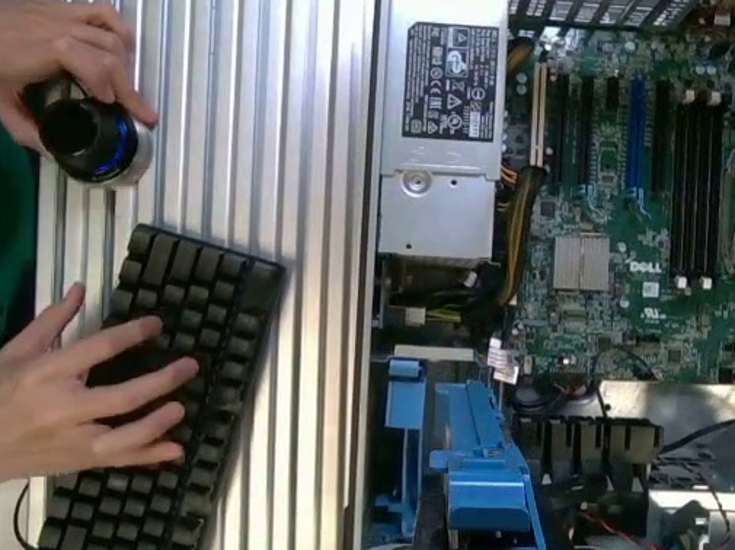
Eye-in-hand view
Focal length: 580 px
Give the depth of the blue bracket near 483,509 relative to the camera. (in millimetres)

123 millimetres.

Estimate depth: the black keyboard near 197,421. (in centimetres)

44.7 centimetres.

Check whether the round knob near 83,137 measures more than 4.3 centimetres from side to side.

Yes.

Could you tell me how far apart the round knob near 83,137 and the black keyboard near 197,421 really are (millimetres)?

232 millimetres.

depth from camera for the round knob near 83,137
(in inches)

16.8 inches.

